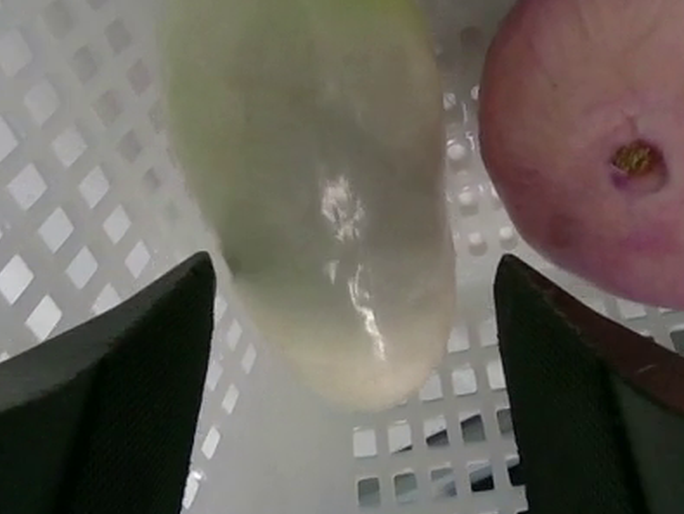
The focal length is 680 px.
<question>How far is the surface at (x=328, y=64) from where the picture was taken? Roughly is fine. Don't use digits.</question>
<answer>eleven centimetres</answer>
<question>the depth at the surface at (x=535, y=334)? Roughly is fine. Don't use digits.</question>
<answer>twelve centimetres</answer>
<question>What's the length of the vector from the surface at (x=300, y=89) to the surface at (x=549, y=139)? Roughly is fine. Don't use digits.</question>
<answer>six centimetres</answer>
